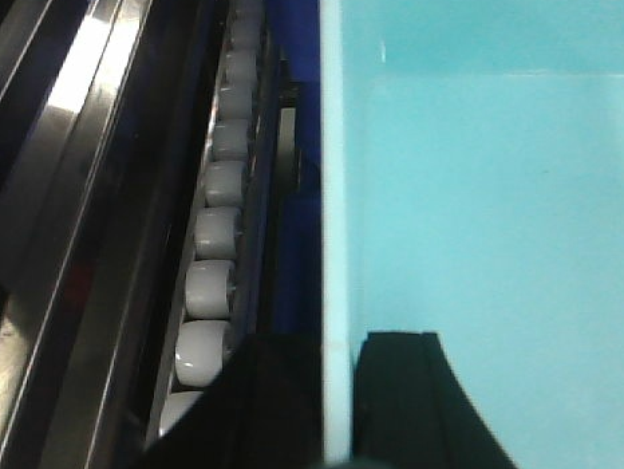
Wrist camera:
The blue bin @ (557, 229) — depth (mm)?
I'd say 205 mm.
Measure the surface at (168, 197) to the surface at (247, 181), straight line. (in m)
It's about 0.059 m.
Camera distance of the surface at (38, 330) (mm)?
The depth is 333 mm.
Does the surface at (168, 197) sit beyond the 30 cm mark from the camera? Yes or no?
Yes
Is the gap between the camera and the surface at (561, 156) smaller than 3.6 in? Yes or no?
No
